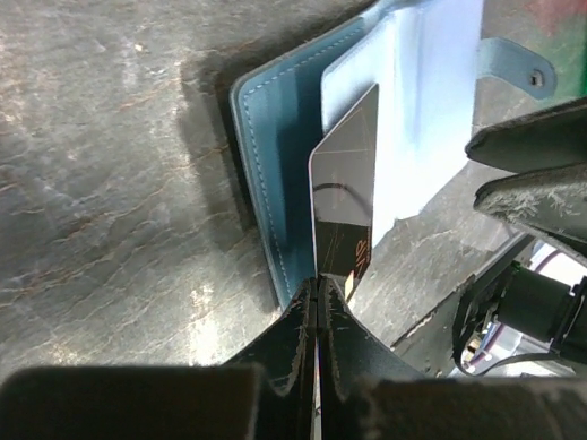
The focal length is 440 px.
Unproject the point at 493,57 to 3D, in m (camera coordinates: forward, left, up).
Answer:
(0.224, -0.103, 0.084)

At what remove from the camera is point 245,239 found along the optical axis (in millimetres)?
150

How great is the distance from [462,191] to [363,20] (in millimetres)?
175

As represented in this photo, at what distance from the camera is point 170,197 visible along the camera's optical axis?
123 millimetres

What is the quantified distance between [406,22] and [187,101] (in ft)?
0.29

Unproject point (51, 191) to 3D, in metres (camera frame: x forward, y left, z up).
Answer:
(0.100, 0.052, 0.006)

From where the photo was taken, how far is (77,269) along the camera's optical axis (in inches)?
4.33

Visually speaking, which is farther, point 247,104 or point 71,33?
point 247,104

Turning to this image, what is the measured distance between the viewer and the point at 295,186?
0.487 ft

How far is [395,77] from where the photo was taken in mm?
163

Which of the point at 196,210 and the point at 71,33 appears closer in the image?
the point at 71,33

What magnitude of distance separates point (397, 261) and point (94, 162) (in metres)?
0.18

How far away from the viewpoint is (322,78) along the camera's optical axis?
0.12 metres

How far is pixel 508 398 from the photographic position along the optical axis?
3.2 centimetres

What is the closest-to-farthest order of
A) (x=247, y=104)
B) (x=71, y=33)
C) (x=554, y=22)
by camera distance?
(x=71, y=33) → (x=247, y=104) → (x=554, y=22)

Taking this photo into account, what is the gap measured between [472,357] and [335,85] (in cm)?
38.8

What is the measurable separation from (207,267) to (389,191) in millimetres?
87

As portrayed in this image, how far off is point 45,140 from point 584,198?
0.508ft

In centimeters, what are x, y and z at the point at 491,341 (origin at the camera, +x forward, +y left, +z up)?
(44.7, -20.7, -12.7)

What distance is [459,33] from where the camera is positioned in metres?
0.19

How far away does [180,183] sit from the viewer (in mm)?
124

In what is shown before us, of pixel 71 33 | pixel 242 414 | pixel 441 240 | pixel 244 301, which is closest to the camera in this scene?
pixel 242 414

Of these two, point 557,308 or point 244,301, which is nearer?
point 244,301
